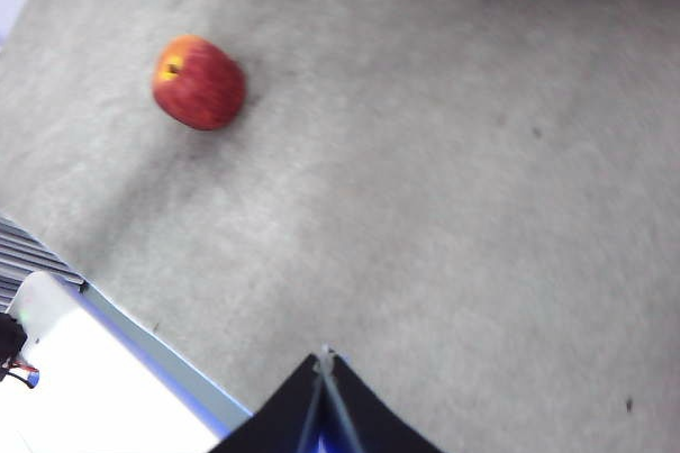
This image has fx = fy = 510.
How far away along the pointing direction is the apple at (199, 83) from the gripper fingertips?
32.2 centimeters or so.
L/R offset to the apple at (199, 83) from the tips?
10.4 centimeters to the left.
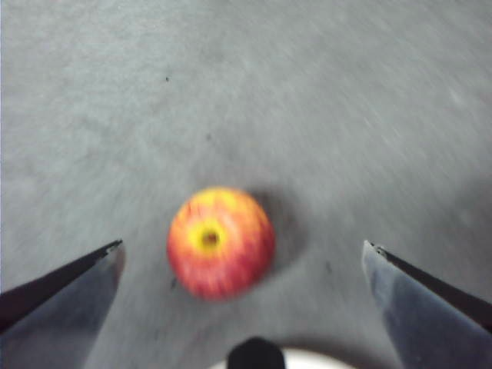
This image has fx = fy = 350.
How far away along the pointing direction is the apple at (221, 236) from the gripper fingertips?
7.0 centimeters or so.
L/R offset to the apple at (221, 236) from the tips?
1.9 centimeters to the left.
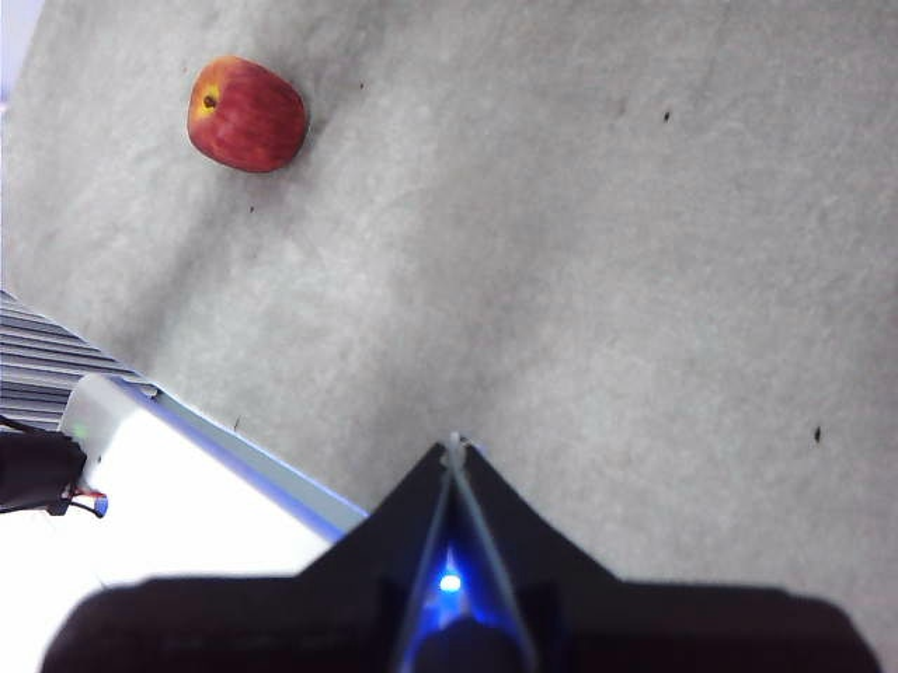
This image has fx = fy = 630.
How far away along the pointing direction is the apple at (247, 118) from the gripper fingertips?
31.7 centimeters or so.
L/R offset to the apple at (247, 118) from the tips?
13.6 centimeters to the left.
